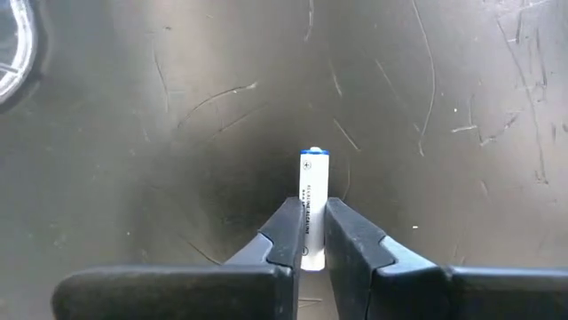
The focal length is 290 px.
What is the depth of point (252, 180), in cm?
10.7
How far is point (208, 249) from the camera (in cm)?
10.6
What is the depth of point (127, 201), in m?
0.101
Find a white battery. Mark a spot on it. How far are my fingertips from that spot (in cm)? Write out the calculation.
Where the fingertips would meet: at (313, 213), depth ≈ 11.0 cm
White battery: at (314, 156), depth ≈ 9.8 cm
Ahead = object depth − fingertip depth = 9.8 − 11.0 = -1.2 cm
Right of the fingertips ≈ 0.0 cm
Down from the fingertips ≈ -2.1 cm
Straight-line distance = √(ahead² + right² + down²) = √((-1.2)² + 0.0² + (-2.1)²) = 2.4 cm
